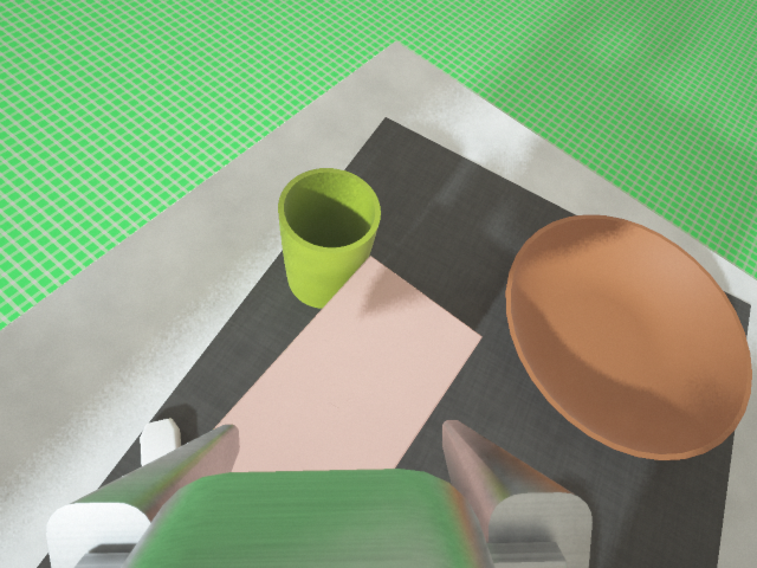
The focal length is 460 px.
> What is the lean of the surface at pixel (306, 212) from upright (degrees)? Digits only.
2
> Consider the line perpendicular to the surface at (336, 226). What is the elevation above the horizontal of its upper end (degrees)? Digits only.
2
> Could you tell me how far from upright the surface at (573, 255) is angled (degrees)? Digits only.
51
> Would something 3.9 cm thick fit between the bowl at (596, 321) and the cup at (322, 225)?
yep
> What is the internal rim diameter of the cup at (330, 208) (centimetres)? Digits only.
4.5
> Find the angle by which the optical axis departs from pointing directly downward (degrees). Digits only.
27
